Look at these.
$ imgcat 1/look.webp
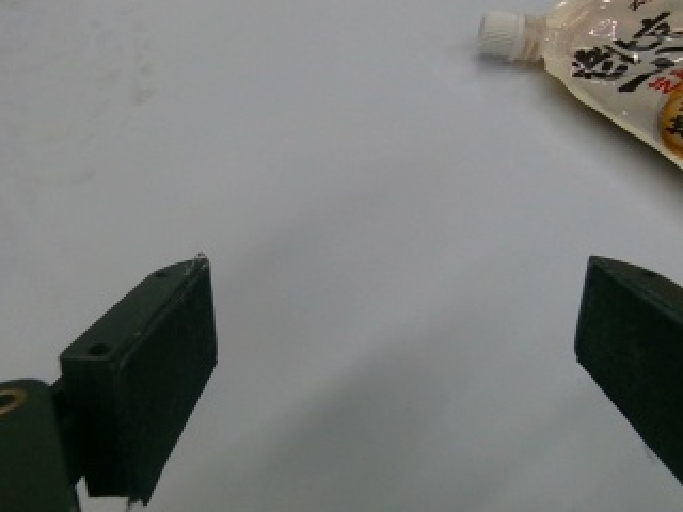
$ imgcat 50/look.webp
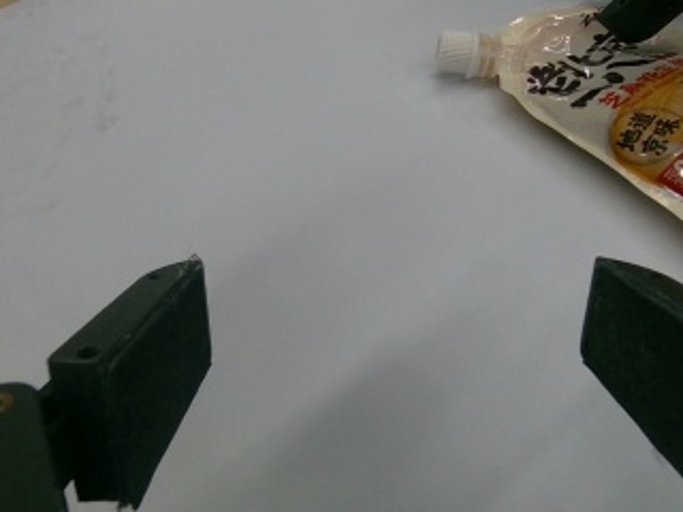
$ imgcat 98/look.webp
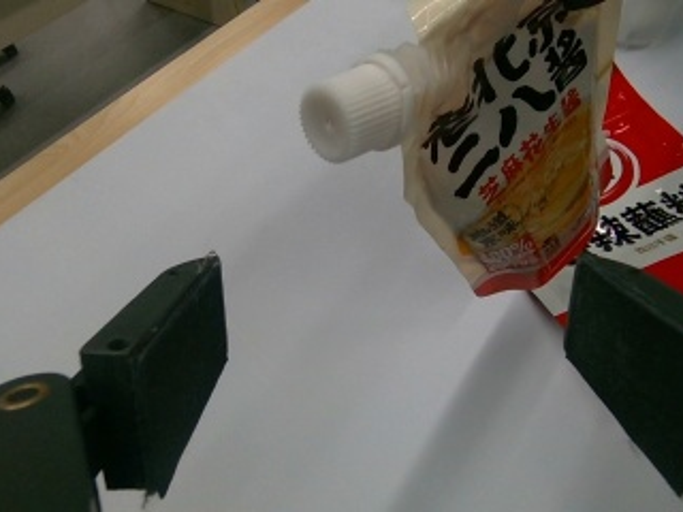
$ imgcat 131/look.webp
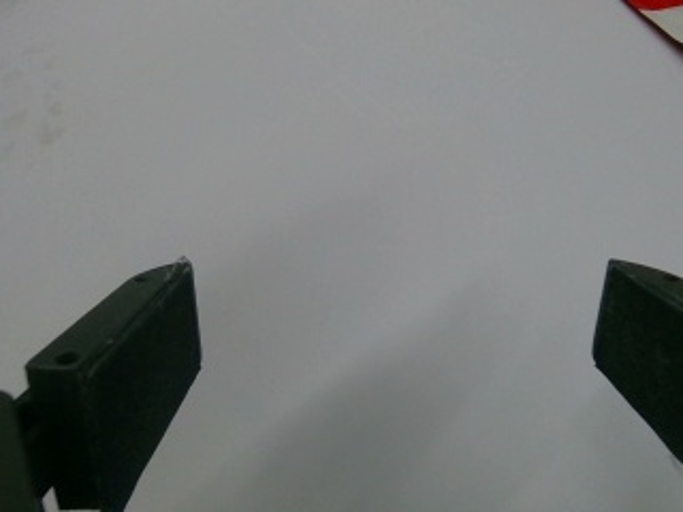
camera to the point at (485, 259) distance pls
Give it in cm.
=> 16.3 centimetres
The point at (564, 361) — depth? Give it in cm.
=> 14.0 centimetres
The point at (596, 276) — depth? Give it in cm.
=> 15.5 centimetres
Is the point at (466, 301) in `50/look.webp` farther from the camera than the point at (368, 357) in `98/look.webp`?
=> no
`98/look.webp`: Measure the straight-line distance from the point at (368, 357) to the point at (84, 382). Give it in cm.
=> 20.6 centimetres
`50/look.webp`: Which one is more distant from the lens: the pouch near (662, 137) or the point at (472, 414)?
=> the pouch near (662, 137)
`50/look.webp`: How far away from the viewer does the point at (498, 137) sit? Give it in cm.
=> 19.4 centimetres
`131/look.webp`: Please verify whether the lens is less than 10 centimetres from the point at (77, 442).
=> yes
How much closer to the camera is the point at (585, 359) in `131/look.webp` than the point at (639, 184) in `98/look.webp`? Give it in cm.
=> 15.8 centimetres
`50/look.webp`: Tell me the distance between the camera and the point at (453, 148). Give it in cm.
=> 19.4 centimetres
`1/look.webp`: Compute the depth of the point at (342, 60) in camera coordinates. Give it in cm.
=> 23.0 centimetres
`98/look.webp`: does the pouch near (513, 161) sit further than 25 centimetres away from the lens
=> no
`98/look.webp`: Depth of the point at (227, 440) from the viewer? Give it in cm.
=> 24.6 centimetres
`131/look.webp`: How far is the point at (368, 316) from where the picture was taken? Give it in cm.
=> 15.6 centimetres
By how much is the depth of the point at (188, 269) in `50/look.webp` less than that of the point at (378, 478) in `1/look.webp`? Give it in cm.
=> 3.5 centimetres
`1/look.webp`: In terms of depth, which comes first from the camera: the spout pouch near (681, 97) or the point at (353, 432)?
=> the point at (353, 432)
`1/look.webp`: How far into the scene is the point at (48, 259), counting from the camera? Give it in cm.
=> 18.6 centimetres
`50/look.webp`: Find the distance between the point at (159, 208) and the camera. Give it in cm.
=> 19.8 centimetres
